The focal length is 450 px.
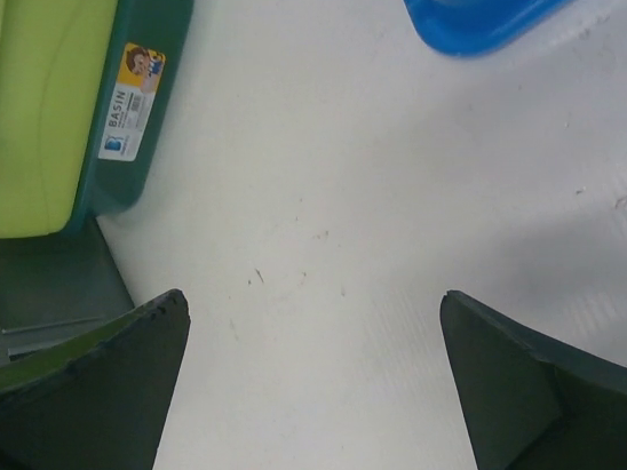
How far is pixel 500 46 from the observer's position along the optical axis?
10.37 inches

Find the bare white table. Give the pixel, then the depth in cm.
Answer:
[328, 193], 35.8 cm

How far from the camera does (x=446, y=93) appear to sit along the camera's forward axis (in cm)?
29.0

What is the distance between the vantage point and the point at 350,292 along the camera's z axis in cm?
34.6

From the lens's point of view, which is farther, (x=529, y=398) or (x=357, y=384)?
(x=357, y=384)

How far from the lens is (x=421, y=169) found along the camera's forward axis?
30.3 cm

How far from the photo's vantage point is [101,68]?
0.405 meters

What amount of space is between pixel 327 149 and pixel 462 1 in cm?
14.5

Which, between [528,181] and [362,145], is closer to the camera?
[528,181]

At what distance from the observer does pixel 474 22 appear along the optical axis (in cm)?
26.3

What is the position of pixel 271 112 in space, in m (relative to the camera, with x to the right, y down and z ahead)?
(-0.037, -0.109, 0.400)

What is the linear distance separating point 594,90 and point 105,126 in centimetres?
43.1

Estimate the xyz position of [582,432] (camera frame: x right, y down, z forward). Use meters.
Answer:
(0.042, 0.031, 0.068)

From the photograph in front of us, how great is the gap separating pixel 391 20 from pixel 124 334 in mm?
295

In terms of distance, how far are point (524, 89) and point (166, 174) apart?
0.393 m

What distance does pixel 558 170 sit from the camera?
247 mm

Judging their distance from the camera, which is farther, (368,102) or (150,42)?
(150,42)

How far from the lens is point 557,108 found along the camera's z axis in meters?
0.247
